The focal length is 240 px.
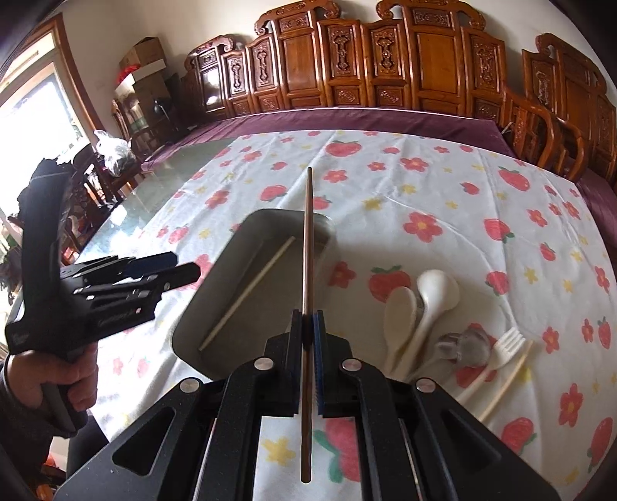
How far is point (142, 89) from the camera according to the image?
1109mm

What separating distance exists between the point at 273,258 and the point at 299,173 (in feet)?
0.71

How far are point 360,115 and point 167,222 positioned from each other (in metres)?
0.88

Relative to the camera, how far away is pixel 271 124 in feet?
3.32

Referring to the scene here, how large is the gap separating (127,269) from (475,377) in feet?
1.15

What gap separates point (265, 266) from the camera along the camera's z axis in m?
0.31

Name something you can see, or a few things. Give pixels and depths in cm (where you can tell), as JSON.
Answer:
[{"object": "fork", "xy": [501, 351], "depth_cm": 17.0}, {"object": "dark brown chopstick", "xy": [307, 246]}, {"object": "metal spoon", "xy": [461, 343], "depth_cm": 19.2}]

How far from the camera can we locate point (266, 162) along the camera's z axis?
507 mm

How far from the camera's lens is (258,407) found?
2.59 inches

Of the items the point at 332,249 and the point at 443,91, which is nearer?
the point at 332,249

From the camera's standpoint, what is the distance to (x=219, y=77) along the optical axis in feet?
3.87

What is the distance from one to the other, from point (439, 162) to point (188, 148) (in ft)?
2.83

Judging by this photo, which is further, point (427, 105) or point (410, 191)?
point (427, 105)

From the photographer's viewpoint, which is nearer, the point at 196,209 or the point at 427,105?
the point at 196,209

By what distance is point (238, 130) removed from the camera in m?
1.08

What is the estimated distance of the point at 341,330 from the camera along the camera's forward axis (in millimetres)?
239

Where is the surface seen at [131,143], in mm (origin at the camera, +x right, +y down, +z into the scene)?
(-1221, -811, 1166)

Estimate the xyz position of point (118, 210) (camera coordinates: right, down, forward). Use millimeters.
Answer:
(-660, -174, 623)
